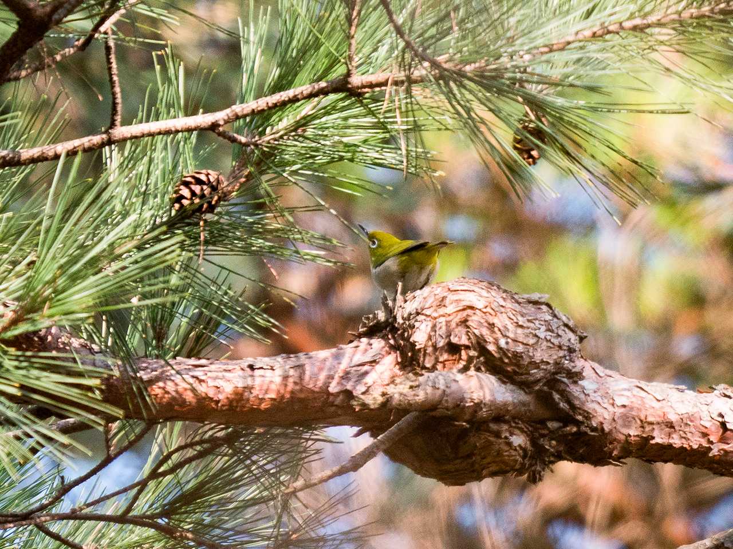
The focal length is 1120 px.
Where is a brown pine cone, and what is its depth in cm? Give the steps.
Position in the image: (198, 191)
Endpoints: (172, 203), (224, 180)
Size in pixels = √((224 − 172)² + (203 − 180)²) = 57 px
Actual size ≈ 4.8 cm
Depth = focal length × actual size ÷ size in pixels = 1120 × 4.8 ÷ 57 = 94.3 cm
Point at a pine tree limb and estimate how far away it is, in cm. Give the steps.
Position in the image: (456, 381)
Endpoints: (97, 361), (728, 412)
Size in pixels = √((728 − 97)² + (412 − 361)²) = 633 px
Actual size ≈ 54.5 cm
Depth = focal length × actual size ÷ size in pixels = 1120 × 54.5 ÷ 633 = 96.4 cm
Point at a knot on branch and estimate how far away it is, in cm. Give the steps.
Position in the image: (486, 332)
Endpoints: (395, 318), (578, 347)
Size in pixels = √((578 − 395)² + (347 − 318)²) = 185 px
Actual size ≈ 16.2 cm
Depth = focal length × actual size ÷ size in pixels = 1120 × 16.2 ÷ 185 = 98.1 cm
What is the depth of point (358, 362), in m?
0.926
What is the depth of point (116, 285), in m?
0.729
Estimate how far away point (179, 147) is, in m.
0.980
